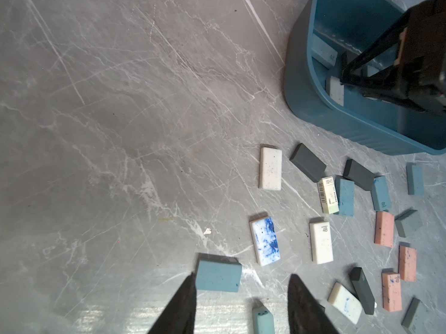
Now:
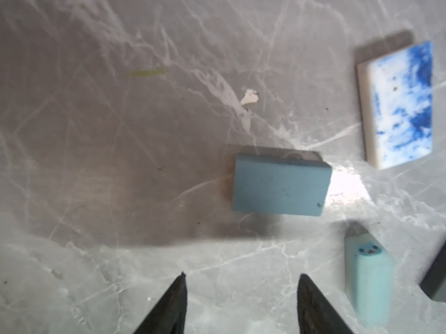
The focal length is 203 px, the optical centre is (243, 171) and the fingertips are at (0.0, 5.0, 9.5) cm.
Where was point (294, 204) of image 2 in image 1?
[225, 285]
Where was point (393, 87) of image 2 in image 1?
[261, 231]
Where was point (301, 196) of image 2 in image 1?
[228, 280]
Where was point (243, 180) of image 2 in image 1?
[201, 270]
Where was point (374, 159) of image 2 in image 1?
[259, 261]
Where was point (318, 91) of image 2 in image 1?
[235, 230]
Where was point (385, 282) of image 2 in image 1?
[271, 333]
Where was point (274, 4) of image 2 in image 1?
[219, 199]
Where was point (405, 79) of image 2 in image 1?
[265, 229]
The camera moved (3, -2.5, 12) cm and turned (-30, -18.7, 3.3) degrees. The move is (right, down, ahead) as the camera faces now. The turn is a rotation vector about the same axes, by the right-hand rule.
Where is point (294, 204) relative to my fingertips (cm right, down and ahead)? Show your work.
Match in image 1: (225, 285)
Lens distortion: small, but non-square pixels can throw off triangulation
Depth ≈ 9.7 cm
Right of the camera = (x - centre x) * depth / focal length = (294 - 243) * 9.7 / 203 = 2.4 cm
Down from the camera = (y - centre y) * depth / focal length = (204 - 171) * 9.7 / 203 = 1.6 cm
From the fingertips = (right, down, depth) - fingertips = (2.4, 1.6, 9.7) - (0.0, 5.0, 9.5) = (2.4, -3.4, 0.2) cm
Between the fingers? no
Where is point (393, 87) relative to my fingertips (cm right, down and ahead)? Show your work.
Match in image 1: (261, 231)
Lens distortion: small
Without the rotation = (261, 231) rotated by (30, 18.7, -3.3) degrees = (334, 118)
Disparity in x = 334 - 393 = -59 px
Pixels from centre = 334 - 243 = 91 px
Depth = (focal length * move right - pixels from centre * move ahead) / disparity = (203 * 3 - 91 * 12) / (-59) = (609 - 1092) / (-59) = -483 / (-59) = 8.2 cm
Right of the camera ≈ 6.0 cm
Down from the camera ≈ -3.2 cm
From the fingertips = (right, down, depth) - fingertips = (6.0, -3.2, 8.2) - (0.0, 5.0, 9.5) = (6.0, -8.2, -1.3) cm
Between the fingers? no
